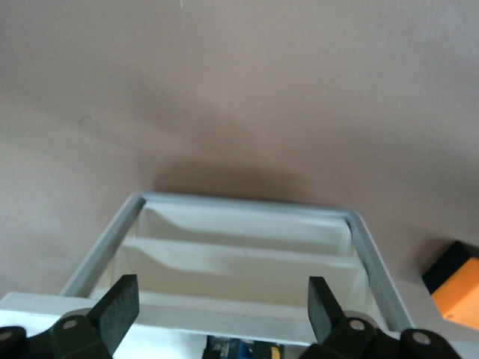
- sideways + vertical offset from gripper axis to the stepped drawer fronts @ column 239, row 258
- It's 0.8 centimetres right and 2.6 centimetres down in the gripper's frame.
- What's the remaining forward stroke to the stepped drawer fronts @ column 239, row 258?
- The stepped drawer fronts @ column 239, row 258 is 12.9 centimetres ahead.
